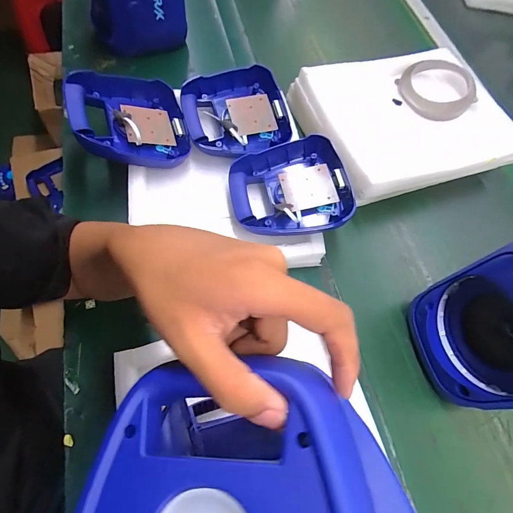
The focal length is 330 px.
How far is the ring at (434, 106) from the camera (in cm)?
67.4
